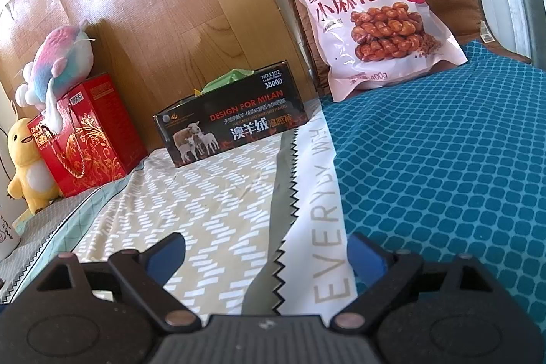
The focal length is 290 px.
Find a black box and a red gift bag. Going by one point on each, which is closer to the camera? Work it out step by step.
Black box: at (262, 104), depth ≈ 36.0 cm
Red gift bag: at (98, 146), depth ≈ 46.5 cm
Depths: 36.0 < 46.5
Closer: black box
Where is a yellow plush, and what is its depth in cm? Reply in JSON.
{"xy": [32, 182], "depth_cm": 48.6}
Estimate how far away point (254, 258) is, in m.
0.176
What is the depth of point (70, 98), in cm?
42.3
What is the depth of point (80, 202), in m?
0.426
